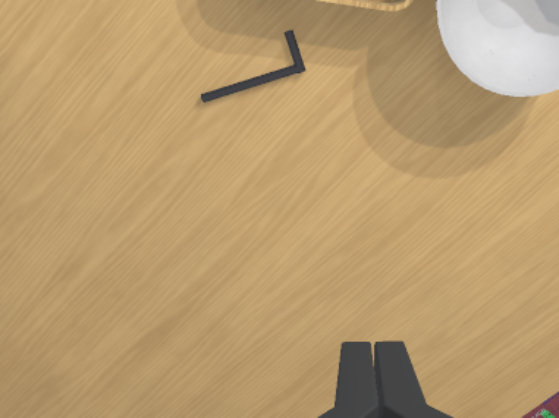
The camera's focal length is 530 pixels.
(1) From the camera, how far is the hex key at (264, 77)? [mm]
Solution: around 420 mm
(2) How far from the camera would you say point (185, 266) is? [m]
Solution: around 0.507 m
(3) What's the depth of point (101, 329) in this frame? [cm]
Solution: around 54.1 cm
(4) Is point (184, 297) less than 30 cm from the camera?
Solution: nope
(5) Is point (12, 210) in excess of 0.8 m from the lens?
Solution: nope
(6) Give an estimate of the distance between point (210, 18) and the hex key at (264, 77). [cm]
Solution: around 5.9 cm
